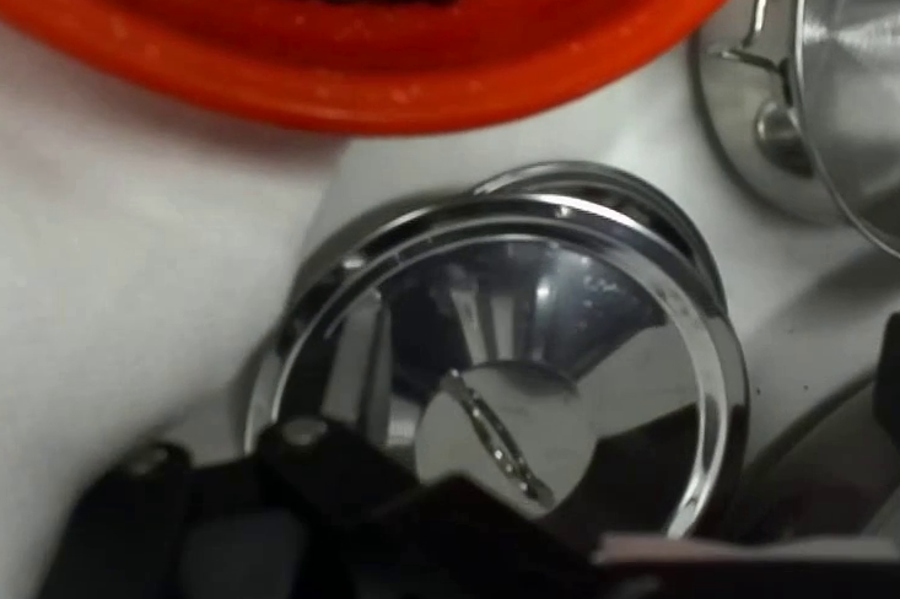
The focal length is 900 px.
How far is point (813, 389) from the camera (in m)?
0.227
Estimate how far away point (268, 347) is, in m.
0.163
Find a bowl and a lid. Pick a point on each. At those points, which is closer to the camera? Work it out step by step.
Bowl: at (297, 64), depth ≈ 11.3 cm
Lid: at (511, 338), depth ≈ 17.6 cm
Comparison: 11.3 < 17.6
Closer to the camera: bowl
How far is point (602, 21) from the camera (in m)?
0.133
